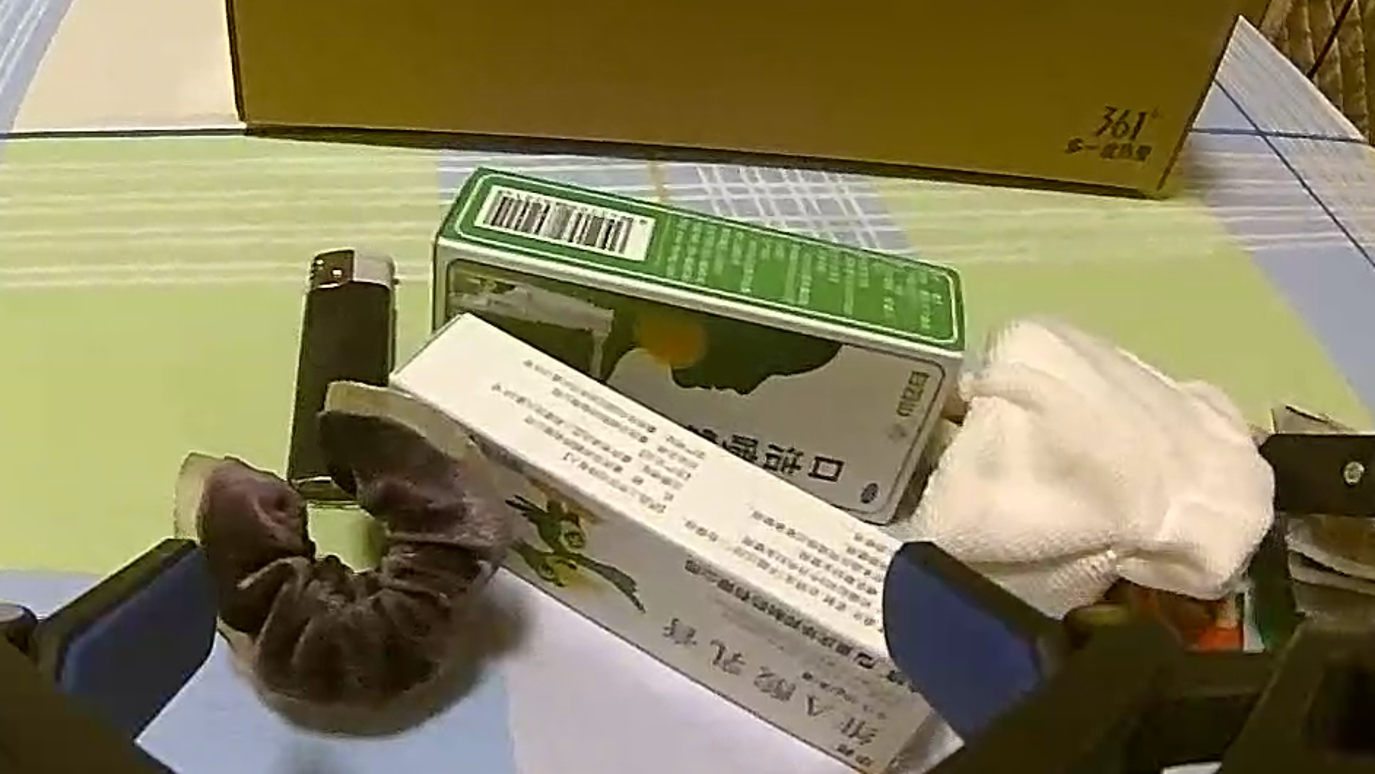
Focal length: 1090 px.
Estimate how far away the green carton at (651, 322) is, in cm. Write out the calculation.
Actual size: about 11.6 cm
Edge pixels: (434, 262), (946, 404)
Size in the image = sqrt((946 - 434)^2 + (404 - 262)^2) = 531 px
Distance from the camera = focal length * actual size / size in the image = 1090 * 11.6 / 531 = 23.8 cm
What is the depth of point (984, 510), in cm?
20.8
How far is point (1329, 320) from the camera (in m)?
0.330
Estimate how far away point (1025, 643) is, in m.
0.098
